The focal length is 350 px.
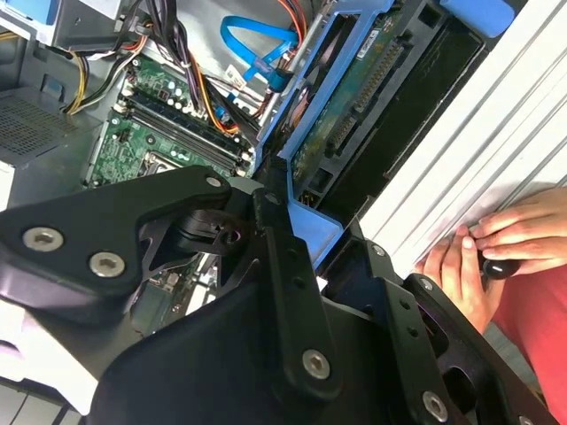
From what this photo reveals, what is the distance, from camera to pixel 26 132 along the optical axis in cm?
32.5

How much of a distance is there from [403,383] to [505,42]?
1.408 ft

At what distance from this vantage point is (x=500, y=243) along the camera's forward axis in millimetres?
431

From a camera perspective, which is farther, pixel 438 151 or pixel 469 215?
pixel 469 215

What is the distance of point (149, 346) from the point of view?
6.3 cm

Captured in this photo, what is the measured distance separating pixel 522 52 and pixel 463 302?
12.15 inches

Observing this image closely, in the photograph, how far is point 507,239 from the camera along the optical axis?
422 mm

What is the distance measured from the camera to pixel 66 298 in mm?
64

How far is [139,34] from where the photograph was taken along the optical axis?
13.45 inches

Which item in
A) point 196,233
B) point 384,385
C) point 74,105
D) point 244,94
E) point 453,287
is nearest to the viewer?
point 384,385

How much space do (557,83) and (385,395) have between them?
18.26 inches

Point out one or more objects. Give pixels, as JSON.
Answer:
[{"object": "disk", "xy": [347, 113]}]

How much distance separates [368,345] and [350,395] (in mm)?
17

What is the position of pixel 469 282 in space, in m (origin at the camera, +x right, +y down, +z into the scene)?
(0.242, 0.094, 0.452)

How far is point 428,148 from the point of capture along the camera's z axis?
0.429 meters

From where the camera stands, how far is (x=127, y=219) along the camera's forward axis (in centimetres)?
8.2

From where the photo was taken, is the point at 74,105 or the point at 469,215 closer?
the point at 74,105

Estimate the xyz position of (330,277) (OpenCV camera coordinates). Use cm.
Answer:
(1.9, 2.6, 13.8)
